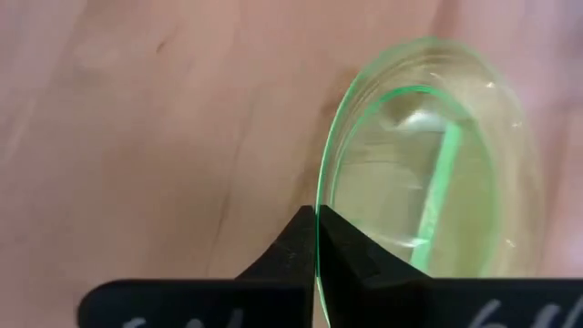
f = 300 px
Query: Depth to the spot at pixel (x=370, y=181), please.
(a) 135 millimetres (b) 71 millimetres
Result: (a) 135 millimetres
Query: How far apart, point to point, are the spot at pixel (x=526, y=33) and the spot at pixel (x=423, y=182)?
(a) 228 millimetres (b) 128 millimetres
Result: (b) 128 millimetres
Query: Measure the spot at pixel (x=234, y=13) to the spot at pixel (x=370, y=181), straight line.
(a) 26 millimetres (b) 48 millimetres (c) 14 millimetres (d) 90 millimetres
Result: (d) 90 millimetres
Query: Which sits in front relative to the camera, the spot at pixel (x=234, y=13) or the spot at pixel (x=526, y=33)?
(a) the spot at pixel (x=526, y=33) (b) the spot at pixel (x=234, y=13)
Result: (b) the spot at pixel (x=234, y=13)
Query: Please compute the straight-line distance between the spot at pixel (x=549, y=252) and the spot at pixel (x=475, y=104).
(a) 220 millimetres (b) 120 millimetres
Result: (b) 120 millimetres
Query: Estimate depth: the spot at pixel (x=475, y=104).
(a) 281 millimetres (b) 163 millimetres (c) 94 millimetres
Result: (b) 163 millimetres
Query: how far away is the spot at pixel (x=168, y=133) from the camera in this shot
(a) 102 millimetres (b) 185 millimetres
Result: (a) 102 millimetres
